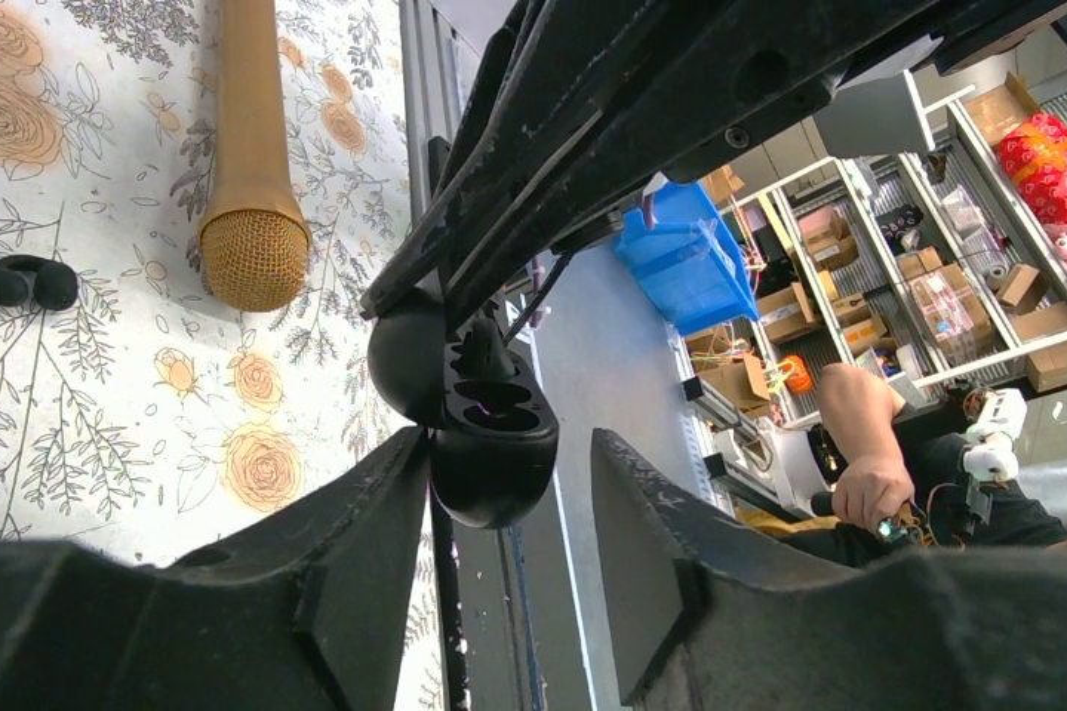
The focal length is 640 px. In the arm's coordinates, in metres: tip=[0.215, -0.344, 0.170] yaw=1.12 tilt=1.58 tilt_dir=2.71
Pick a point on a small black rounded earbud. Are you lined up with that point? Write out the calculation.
Small black rounded earbud: at (57, 285)
Where the gripper would land if lowered straight down: (153, 597)
Offset right in the image ≈ -0.079 m
Offset up in the image ≈ 0.086 m
Image right, in the arm's axes = (cos(yaw), sin(yaw)) = (cos(1.12), sin(1.12)) = (0.436, 0.900)
Image up, in the arm's axes = (-sin(yaw), cos(yaw)) = (-0.900, 0.436)
Move = offset right · image right + offset up · image up = -0.079 · (0.436, 0.900) + 0.086 · (-0.900, 0.436) = (-0.112, -0.034) m
New position = tip + move = (0.215, -0.344) + (-0.112, -0.034) = (0.103, -0.378) m
Length of the move = √((-0.112)² + (-0.034)²) = 0.117 m
Lined up (within 0.02 m)? 0.117 ≥ 0.02, so no
